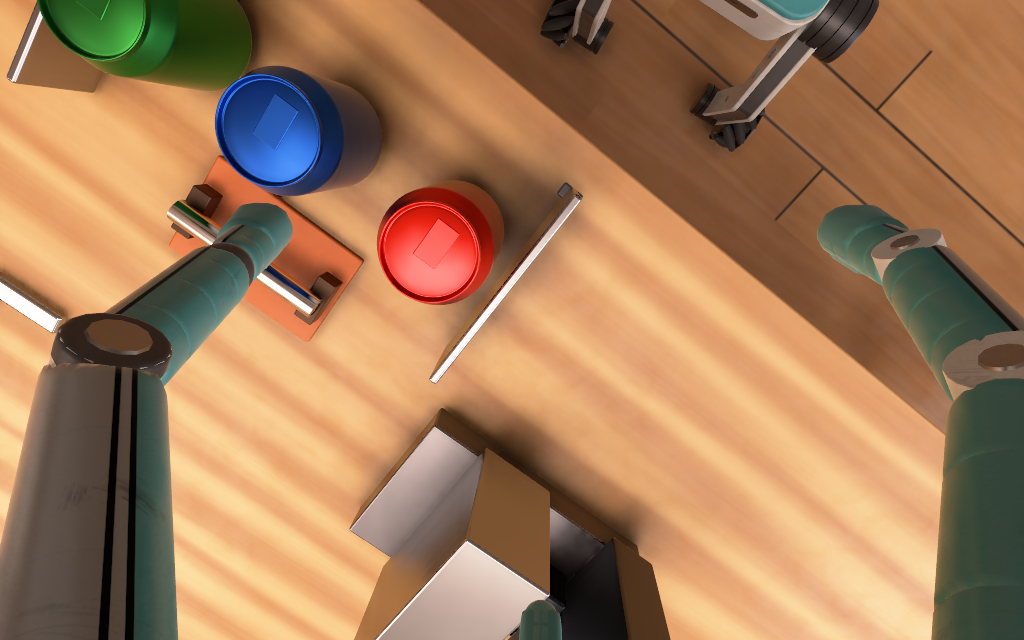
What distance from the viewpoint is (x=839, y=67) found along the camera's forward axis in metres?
1.022

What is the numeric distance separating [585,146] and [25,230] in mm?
414

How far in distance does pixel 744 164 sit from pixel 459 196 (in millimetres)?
959

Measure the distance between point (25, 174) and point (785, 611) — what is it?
0.680 meters

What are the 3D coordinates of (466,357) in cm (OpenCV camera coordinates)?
(-3.4, 2.8, 41.3)

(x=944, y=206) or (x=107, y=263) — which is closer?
(x=107, y=263)

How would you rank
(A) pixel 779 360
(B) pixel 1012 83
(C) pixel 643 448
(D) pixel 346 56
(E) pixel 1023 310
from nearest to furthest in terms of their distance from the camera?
1. (D) pixel 346 56
2. (A) pixel 779 360
3. (C) pixel 643 448
4. (B) pixel 1012 83
5. (E) pixel 1023 310

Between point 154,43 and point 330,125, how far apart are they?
94 millimetres

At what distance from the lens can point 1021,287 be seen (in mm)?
1118

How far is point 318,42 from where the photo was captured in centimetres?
35.4

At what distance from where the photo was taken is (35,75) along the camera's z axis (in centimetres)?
32.5

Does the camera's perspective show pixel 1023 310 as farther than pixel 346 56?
Yes

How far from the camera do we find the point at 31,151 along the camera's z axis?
0.388 m

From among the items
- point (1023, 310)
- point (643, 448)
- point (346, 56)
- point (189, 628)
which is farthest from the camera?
point (1023, 310)

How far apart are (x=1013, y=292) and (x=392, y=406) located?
132.3cm

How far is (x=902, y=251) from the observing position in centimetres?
11.5

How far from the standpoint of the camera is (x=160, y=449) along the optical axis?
7.1cm

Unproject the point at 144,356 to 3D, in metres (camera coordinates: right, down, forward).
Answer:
(-0.054, 0.005, 0.081)

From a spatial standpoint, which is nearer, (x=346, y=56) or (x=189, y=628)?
(x=346, y=56)

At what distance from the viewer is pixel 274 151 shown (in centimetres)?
28.1

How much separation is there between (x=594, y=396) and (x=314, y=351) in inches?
8.52

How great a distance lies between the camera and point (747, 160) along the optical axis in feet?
3.544

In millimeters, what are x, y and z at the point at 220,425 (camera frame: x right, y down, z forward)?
(-236, 85, 444)
